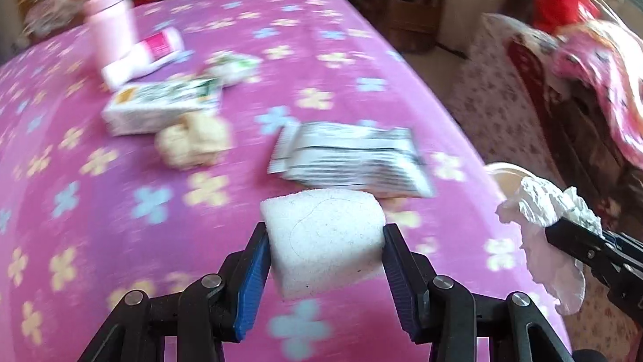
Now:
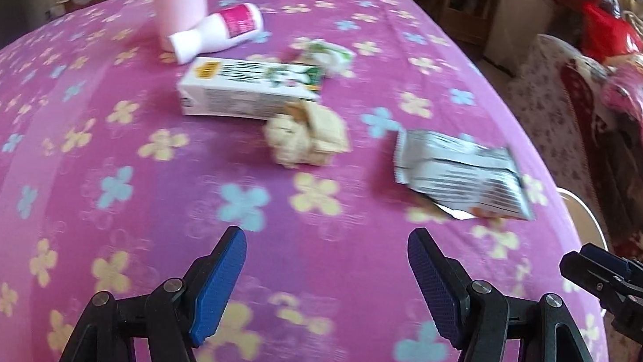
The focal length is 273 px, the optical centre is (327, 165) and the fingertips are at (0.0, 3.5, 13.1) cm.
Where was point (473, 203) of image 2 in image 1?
[357, 185]
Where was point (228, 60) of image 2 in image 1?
[146, 83]
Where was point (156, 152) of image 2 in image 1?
[94, 168]
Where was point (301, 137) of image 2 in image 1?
[186, 143]
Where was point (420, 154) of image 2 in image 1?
[296, 144]
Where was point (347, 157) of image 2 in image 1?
[237, 154]
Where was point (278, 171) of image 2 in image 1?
[177, 173]
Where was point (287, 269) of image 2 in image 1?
[182, 253]
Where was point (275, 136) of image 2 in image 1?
[162, 145]
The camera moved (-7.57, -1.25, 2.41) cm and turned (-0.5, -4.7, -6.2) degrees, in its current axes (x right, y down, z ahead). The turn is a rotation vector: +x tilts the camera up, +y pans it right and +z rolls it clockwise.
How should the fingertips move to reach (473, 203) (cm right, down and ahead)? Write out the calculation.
Same point in image 1: (357, 185)
Lens distortion: too large to triangulate
Depth ≈ 19.5 cm
Right of the camera ≈ 11.7 cm
Down from the camera ≈ 3.0 cm
From the fingertips = (right, down, depth) - fingertips = (11.7, 3.0, 19.5) - (0.0, 3.5, 13.1) = (11.7, -0.5, 6.4) cm
Between the fingers? no
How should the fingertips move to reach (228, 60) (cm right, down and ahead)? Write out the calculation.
Same point in image 1: (146, 83)
Lens distortion: too large to triangulate
Depth ≈ 21.8 cm
Right of the camera ≈ -8.8 cm
Down from the camera ≈ -9.4 cm
From the fingertips = (right, down, depth) - fingertips = (-8.8, -9.4, 21.8) - (0.0, 3.5, 13.1) = (-8.8, -12.9, 8.7) cm
Between the fingers? no
